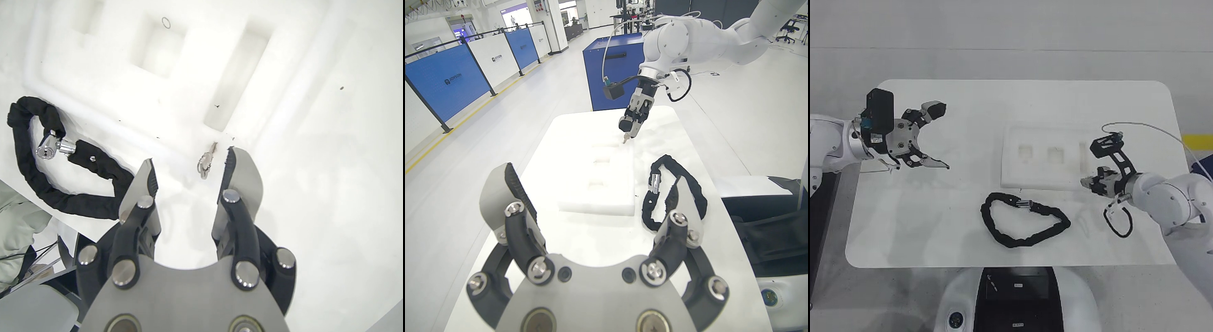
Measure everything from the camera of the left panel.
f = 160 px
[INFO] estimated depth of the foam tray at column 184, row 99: 0.164 m
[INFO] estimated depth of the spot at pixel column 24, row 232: 0.543 m
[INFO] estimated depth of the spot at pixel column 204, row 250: 0.241 m
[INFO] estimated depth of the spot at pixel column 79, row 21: 0.158 m
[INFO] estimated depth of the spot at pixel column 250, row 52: 0.145 m
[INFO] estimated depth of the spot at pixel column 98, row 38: 0.161 m
